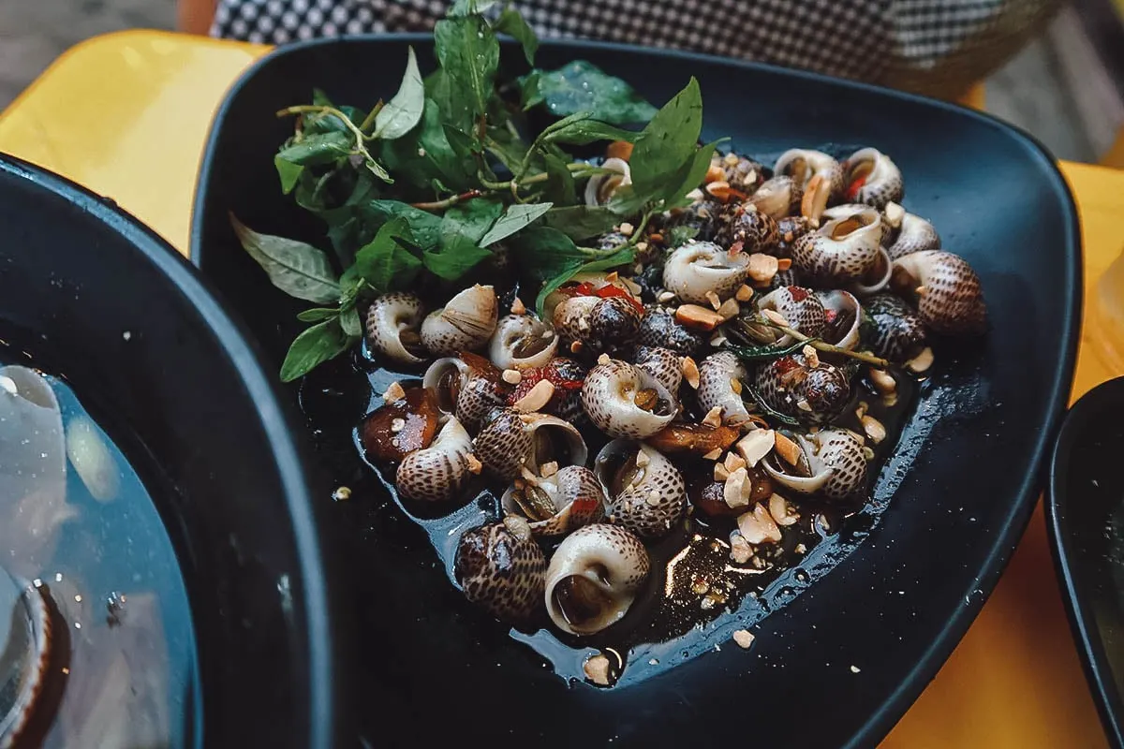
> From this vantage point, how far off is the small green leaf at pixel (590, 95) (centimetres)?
about 35.2 cm
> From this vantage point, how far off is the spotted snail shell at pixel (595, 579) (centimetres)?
about 26.4 cm
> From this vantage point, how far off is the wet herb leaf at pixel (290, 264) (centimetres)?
about 31.3 cm
